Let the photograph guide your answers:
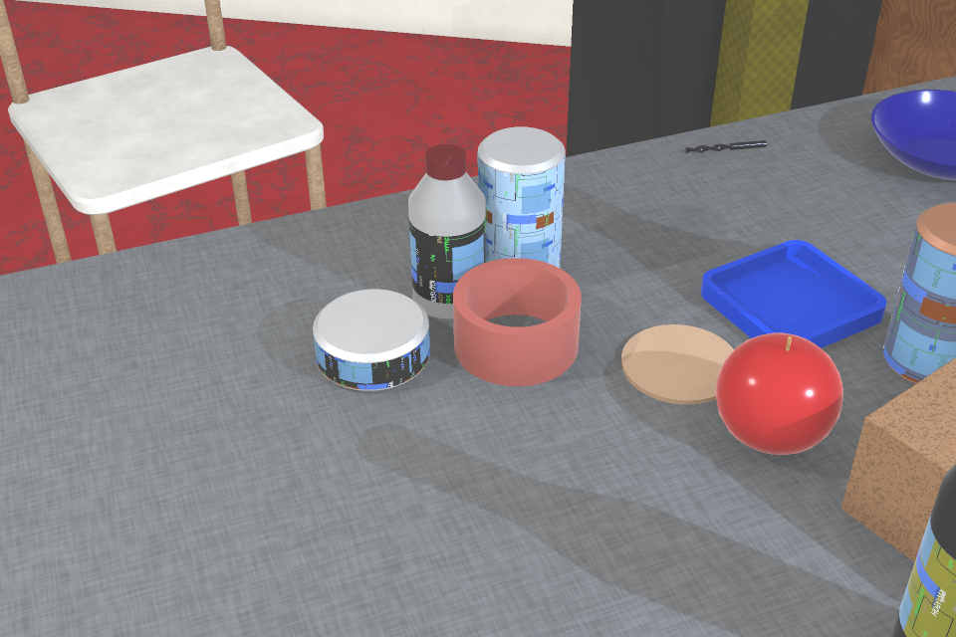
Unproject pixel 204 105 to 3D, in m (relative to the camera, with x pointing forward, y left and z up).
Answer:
(2.121, 0.482, 0.377)

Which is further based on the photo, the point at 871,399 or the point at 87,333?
the point at 87,333

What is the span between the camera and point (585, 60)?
2637mm

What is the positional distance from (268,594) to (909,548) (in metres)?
0.394

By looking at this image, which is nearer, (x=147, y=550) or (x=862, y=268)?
(x=147, y=550)

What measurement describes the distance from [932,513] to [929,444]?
102 millimetres

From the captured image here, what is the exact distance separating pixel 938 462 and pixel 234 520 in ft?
1.420

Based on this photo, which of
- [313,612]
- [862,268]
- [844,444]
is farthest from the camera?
[862,268]

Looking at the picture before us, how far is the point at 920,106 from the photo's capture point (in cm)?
115.5

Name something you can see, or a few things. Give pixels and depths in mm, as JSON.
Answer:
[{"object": "can", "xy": [522, 194], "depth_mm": 892}]

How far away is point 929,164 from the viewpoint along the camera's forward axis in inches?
41.59

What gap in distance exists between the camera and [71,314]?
94.4cm

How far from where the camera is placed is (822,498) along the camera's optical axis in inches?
30.91

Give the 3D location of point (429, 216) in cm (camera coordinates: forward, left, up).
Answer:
(88.3, 3.5, 7.5)

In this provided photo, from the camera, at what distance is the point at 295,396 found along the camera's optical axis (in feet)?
2.841

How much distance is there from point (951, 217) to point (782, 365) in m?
0.170

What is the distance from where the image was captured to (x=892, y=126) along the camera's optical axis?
3.741ft

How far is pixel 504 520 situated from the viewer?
0.772m
